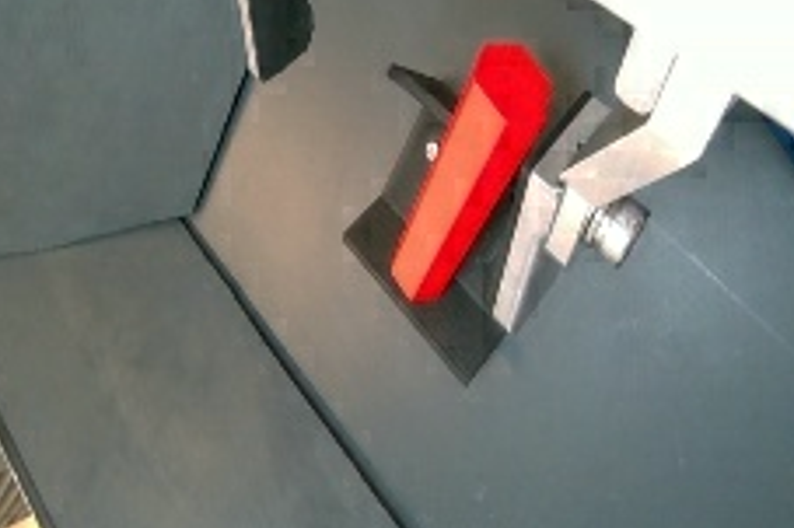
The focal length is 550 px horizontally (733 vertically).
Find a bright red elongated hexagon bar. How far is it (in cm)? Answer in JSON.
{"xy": [498, 117], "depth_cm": 25.0}
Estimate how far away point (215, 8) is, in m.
0.45
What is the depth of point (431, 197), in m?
0.31
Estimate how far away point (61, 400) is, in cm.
46.9
